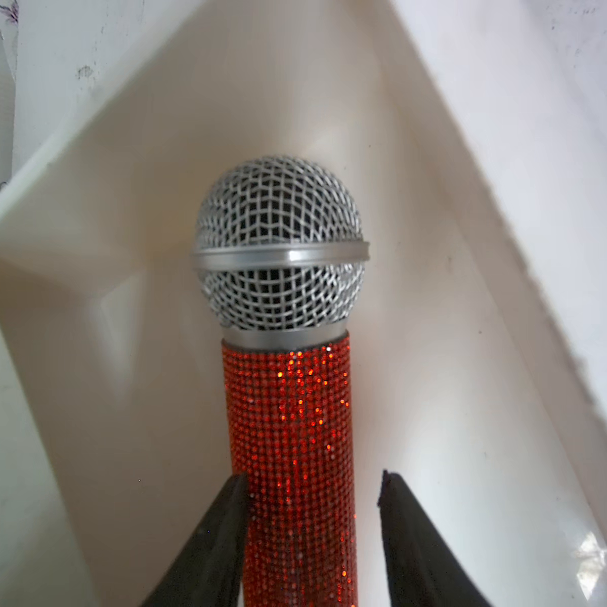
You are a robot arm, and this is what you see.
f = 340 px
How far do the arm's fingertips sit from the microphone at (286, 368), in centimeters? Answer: The gap is 3.8 cm.
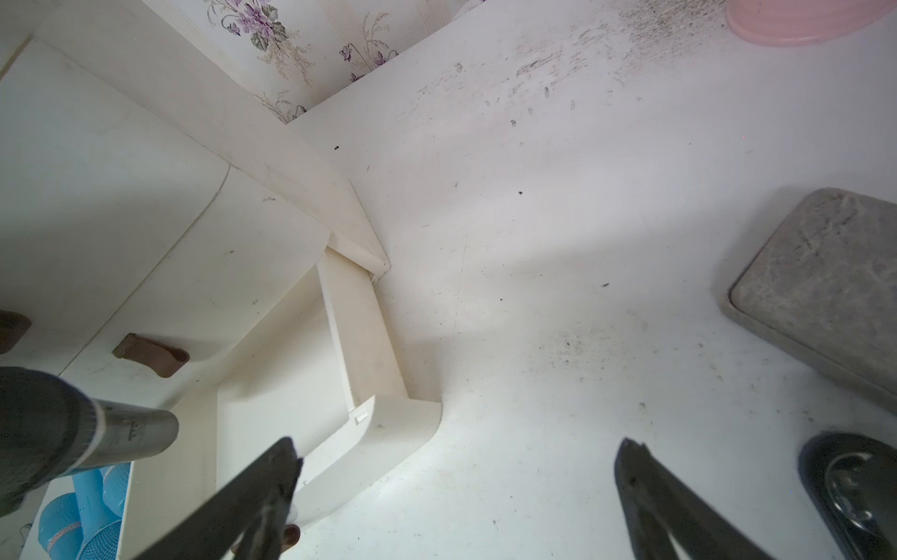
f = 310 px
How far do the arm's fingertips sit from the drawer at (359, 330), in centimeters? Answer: The gap is 15.2 cm.
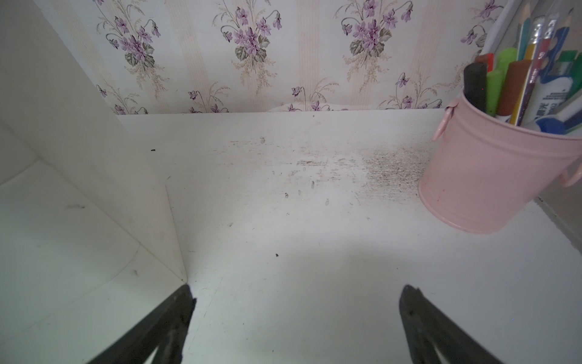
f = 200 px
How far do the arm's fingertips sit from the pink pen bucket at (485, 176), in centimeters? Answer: The gap is 20.9 cm.
